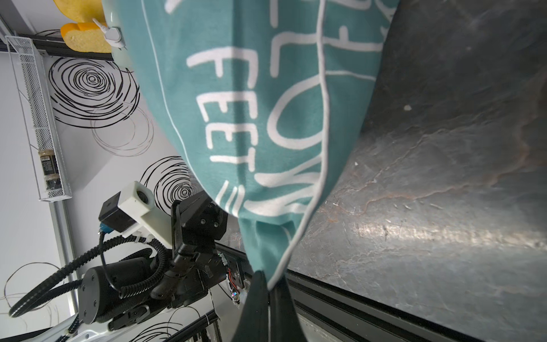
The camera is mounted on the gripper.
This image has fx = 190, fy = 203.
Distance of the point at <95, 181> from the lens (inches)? 26.1 in
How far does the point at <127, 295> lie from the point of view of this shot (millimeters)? 221 mm
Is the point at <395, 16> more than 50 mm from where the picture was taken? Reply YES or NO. YES
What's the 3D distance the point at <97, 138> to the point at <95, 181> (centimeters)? 14.6 cm
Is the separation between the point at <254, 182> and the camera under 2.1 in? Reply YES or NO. NO
